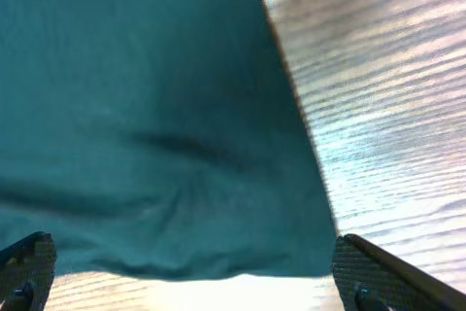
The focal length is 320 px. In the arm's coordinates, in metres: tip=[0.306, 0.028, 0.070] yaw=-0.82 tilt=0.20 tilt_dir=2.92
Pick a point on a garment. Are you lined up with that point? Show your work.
Garment: pixel (93, 122)
Going straight down, the gripper lands at: (219, 124)
Error right in the image ≈ -0.070 m
Error up in the image ≈ -0.006 m
Image right, in the arm's axes = (cos(yaw), sin(yaw)) = (cos(-0.82), sin(-0.82)) = (0.682, -0.731)
Image up, in the arm's axes = (-sin(yaw), cos(yaw)) = (0.731, 0.682)
Move = error right × image right + error up × image up = -0.070 × (0.682, -0.731) + (-0.006) × (0.731, 0.682) = (-0.052, 0.047) m
New position = tip + move = (0.306, 0.028) + (-0.052, 0.047) = (0.254, 0.075) m
Distance to move = √((-0.052)² + 0.047²) = 0.070 m
Lined up (within 0.02 m)? 0.070 ≥ 0.02, so no
